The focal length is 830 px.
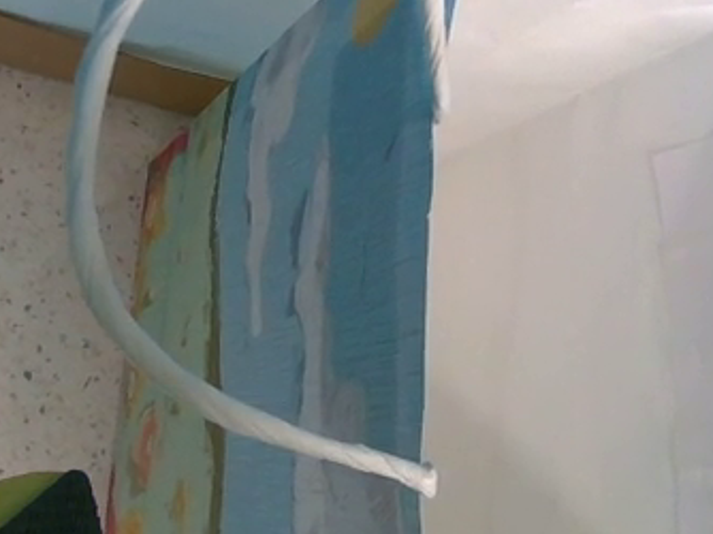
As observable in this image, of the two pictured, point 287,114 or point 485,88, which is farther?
point 485,88

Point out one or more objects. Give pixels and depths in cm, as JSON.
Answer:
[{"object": "bag", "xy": [571, 236], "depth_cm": 29.4}]

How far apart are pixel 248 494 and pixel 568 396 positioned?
121 millimetres

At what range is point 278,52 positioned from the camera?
247mm

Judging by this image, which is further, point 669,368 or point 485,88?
point 485,88

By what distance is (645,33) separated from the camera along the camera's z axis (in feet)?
0.80

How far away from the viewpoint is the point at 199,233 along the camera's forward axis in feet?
0.96

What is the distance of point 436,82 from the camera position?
15.4 cm

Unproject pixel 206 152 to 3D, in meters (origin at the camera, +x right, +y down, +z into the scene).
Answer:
(-0.055, -0.042, 0.306)

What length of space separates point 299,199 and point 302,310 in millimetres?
30

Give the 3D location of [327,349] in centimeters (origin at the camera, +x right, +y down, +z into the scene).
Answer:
(-0.6, 1.8, 18.4)

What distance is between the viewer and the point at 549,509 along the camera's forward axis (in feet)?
0.95

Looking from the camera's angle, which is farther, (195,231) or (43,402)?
(43,402)

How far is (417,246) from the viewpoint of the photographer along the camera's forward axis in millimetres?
154

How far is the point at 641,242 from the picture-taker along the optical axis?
26.4 centimetres

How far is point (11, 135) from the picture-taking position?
37.7 cm

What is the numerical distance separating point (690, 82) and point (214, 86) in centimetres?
21.2

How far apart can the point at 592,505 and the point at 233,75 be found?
23.0cm
